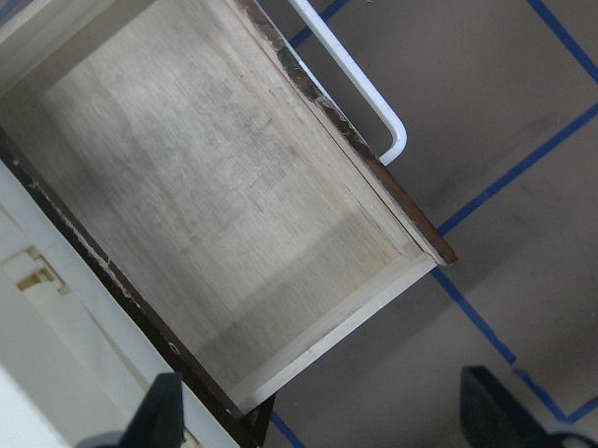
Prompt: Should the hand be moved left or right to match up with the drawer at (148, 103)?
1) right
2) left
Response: 2

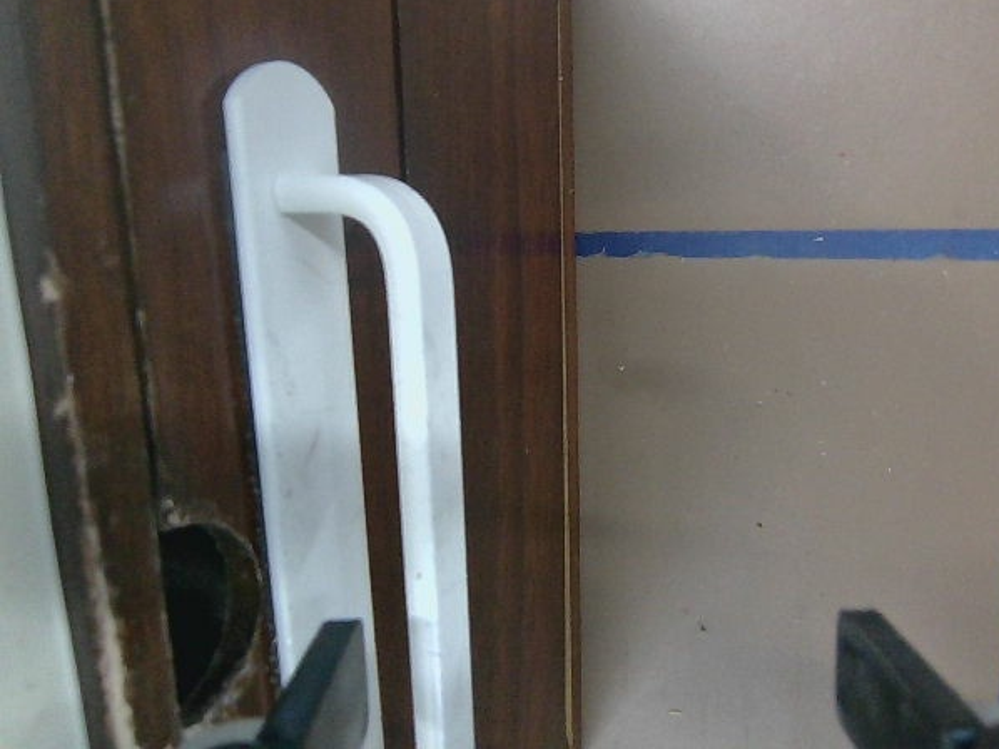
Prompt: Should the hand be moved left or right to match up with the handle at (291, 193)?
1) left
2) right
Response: 1

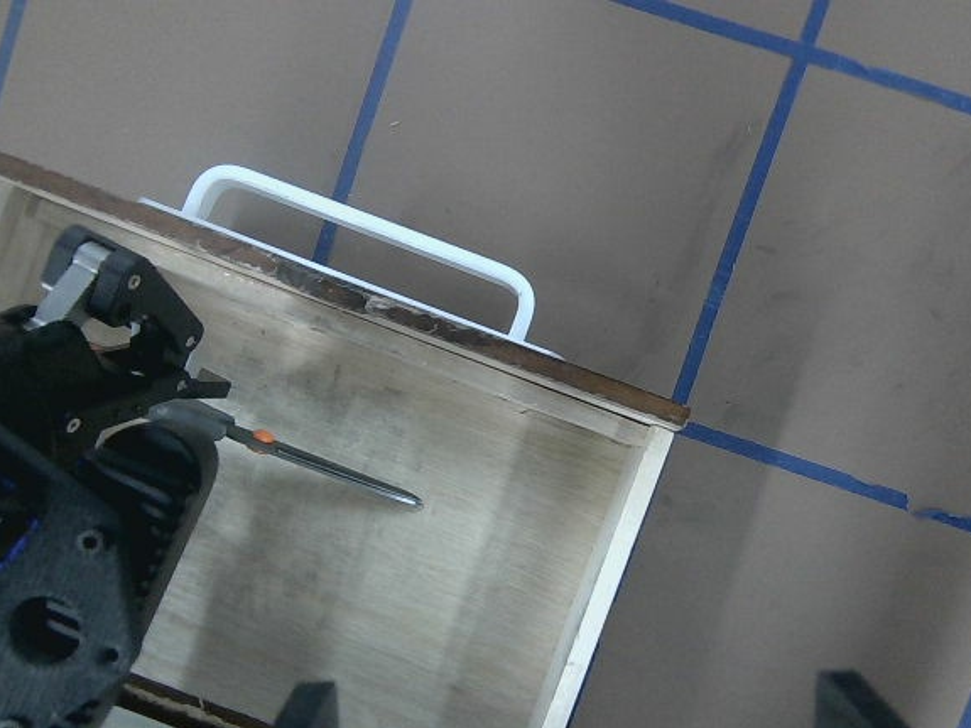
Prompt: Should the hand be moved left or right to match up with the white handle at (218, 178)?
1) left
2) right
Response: 1

